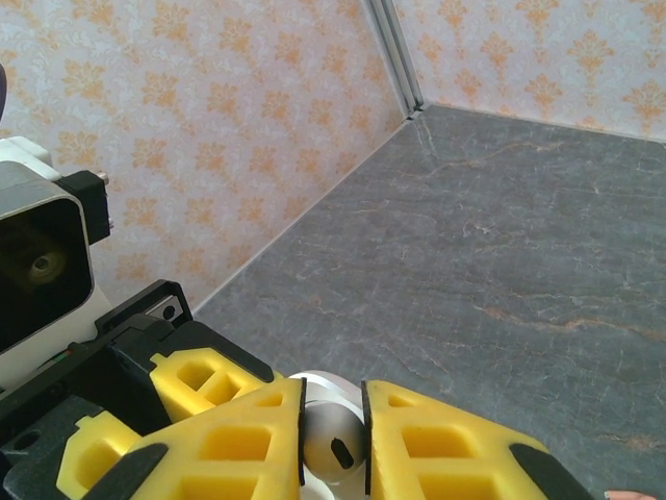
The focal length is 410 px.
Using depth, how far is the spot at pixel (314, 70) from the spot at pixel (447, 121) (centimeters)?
25.5 centimeters
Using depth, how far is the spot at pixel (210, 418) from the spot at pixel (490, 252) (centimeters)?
47.8 centimeters
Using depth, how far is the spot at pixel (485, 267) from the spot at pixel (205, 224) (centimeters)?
47.3 centimeters
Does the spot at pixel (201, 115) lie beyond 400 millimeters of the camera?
Yep
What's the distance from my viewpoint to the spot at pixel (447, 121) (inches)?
28.7 inches
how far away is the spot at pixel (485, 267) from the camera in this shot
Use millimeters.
489 millimeters
